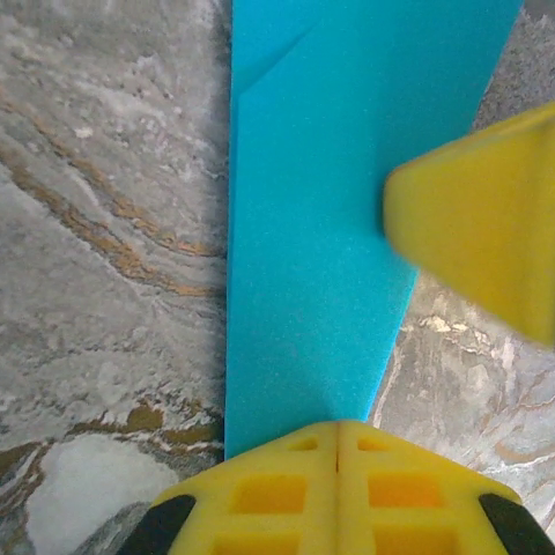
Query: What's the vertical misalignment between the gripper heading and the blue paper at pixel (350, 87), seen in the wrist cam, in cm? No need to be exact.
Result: You need 7 centimeters up.
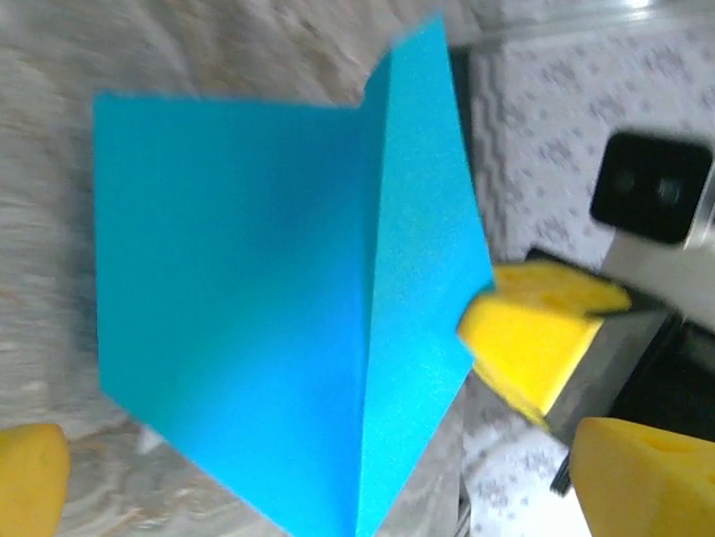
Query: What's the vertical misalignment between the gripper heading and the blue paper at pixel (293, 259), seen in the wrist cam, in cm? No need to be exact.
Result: You need 1 centimeter up.
